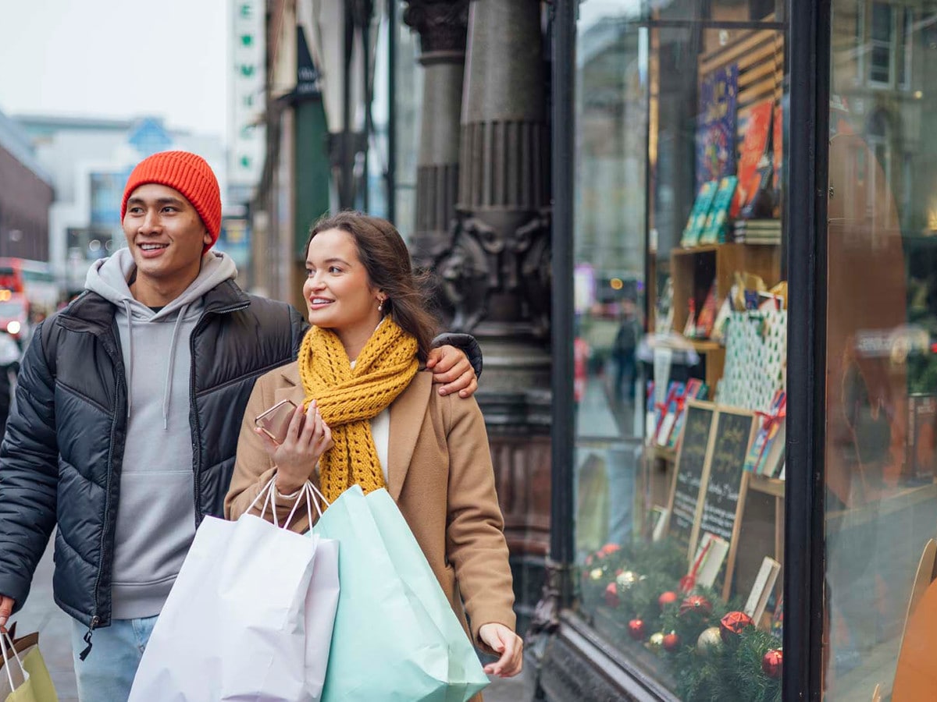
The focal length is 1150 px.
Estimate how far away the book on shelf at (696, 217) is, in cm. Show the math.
Edges: (711, 180), (686, 247)
True size ≈ 31.8 cm
Size in the image = sqrt((711 - 686)^2 + (247 - 180)^2) = 72 px
Depth = focal length * true size / size in the image = 1150 * 31.8 / 72 = 507.9 cm
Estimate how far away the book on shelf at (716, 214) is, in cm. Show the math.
Edges: (725, 177), (711, 244)
True size ≈ 29.2 cm
Size in the image = sqrt((725 - 711)^2 + (244 - 177)^2) = 68 px
Depth = focal length * true size / size in the image = 1150 * 29.2 / 68 = 493.8 cm
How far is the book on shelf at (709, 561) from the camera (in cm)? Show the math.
Edges: (719, 536), (697, 587)
True size ≈ 21.9 cm
Size in the image = sqrt((719 - 697)^2 + (587 - 536)^2) = 56 px
Depth = focal length * true size / size in the image = 1150 * 21.9 / 56 = 449.7 cm
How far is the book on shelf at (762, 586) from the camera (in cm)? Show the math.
Edges: (774, 559), (751, 619)
True size ≈ 21.7 cm
Size in the image = sqrt((774 - 751)^2 + (619 - 559)^2) = 64 px
Depth = focal length * true size / size in the image = 1150 * 21.7 / 64 = 389.9 cm
